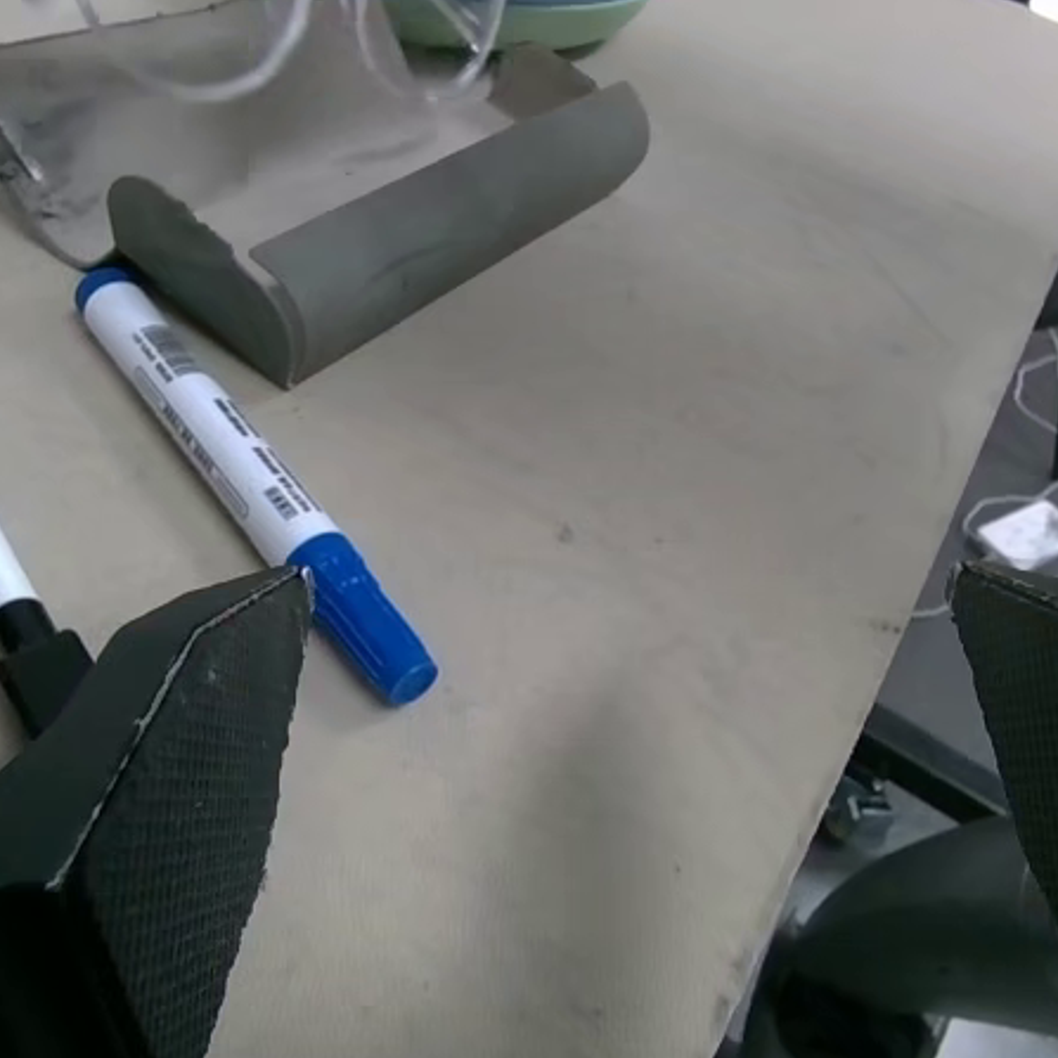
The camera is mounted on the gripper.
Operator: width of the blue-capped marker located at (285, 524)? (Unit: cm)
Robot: 1.1 centimeters.
